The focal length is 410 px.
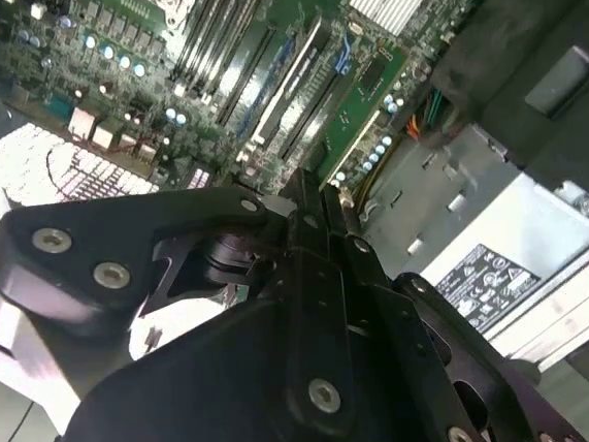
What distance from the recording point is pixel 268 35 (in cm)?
30.8

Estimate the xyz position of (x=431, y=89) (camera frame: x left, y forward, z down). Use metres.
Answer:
(-0.103, 0.307, -0.099)

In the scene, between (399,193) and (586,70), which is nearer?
(586,70)

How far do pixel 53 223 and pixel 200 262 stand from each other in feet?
0.138

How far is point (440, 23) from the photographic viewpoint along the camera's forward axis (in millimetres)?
305

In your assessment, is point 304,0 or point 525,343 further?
point 525,343

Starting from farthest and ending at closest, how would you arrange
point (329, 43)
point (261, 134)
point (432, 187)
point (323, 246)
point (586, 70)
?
point (261, 134) > point (329, 43) > point (432, 187) > point (586, 70) > point (323, 246)

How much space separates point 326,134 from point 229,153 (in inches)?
3.45

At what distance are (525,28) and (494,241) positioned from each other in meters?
0.117

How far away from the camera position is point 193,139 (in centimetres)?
35.8

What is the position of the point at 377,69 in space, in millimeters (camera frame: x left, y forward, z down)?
(-65, 323, -120)

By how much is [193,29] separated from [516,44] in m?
0.221

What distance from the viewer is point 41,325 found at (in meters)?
0.069

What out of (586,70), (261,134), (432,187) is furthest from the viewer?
(261,134)

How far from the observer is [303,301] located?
0.084 m

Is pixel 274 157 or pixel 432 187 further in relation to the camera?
pixel 274 157

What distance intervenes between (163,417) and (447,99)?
293 mm

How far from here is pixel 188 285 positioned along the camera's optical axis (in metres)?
0.105

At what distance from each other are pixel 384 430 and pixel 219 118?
0.303m

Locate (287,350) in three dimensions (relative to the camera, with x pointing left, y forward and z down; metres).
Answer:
(0.001, 0.072, 0.023)

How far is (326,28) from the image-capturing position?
30.8cm

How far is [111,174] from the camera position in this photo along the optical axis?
322mm

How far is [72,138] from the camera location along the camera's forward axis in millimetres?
324
